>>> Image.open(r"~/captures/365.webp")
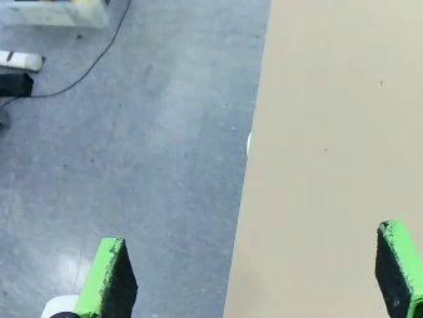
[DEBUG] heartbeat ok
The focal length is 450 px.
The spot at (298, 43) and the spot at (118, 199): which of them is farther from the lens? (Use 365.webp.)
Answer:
That's the spot at (118, 199).
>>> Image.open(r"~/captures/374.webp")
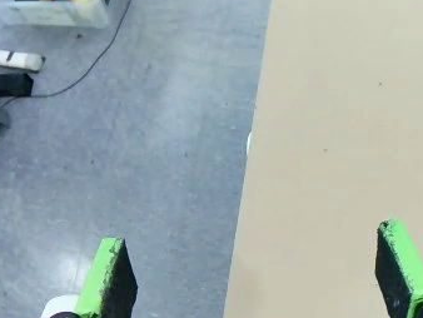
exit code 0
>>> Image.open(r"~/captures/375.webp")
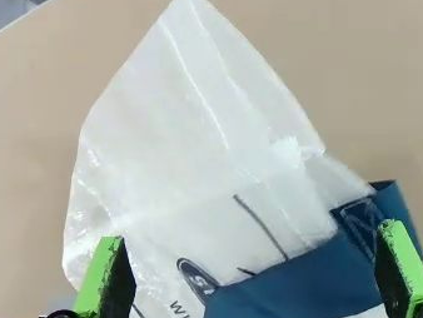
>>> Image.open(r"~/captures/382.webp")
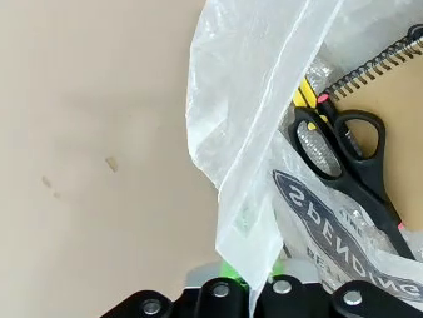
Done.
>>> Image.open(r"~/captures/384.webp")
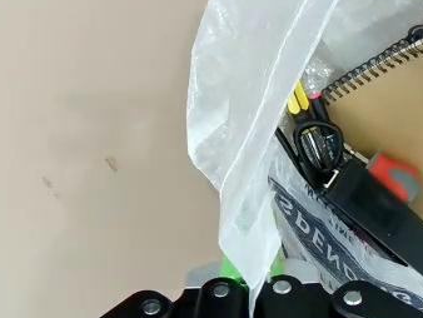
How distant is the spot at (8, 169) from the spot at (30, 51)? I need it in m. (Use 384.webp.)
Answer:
0.10 m
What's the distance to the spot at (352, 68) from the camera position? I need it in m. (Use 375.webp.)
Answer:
It's about 0.42 m away.
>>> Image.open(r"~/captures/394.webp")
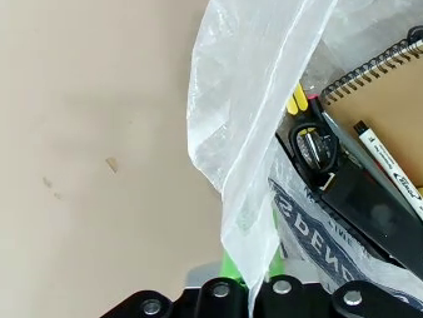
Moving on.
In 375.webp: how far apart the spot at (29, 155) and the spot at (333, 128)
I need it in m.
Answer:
0.28 m or so.
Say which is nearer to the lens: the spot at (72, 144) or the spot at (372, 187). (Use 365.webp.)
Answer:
Going with the spot at (372, 187).
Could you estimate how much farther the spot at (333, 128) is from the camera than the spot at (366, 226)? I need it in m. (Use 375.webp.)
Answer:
Close to 0.23 m.
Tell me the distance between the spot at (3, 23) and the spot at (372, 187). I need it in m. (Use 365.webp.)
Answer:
1.91 m or so.
